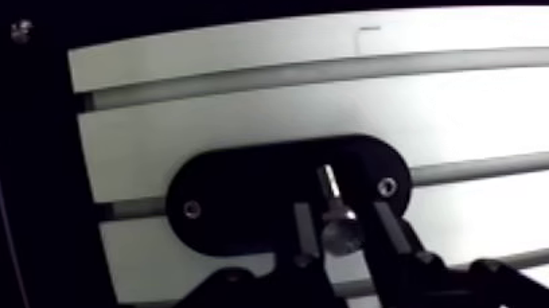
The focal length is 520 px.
| measured depth of the black oval plate @ (220, 194) | 210 millimetres |
| the spot at pixel (137, 49) distance from lens | 211 millimetres |
| depth at the spot at pixel (100, 136) | 217 millimetres |
| the spot at pixel (202, 154) range from camera | 214 millimetres |
